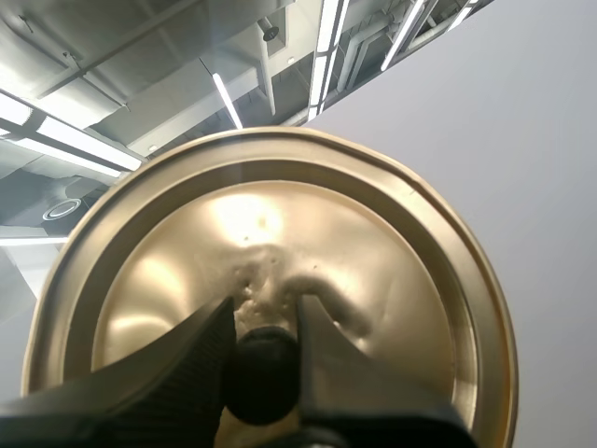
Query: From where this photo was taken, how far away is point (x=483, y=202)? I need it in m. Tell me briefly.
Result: Measured from the camera, point (x=483, y=202) is 0.42 metres away.
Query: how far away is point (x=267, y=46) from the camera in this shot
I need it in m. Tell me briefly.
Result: The estimated depth of point (x=267, y=46) from the camera is 2.76 metres.
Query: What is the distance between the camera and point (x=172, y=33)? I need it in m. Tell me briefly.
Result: Seen from the camera, point (x=172, y=33) lies at a depth of 2.13 metres.
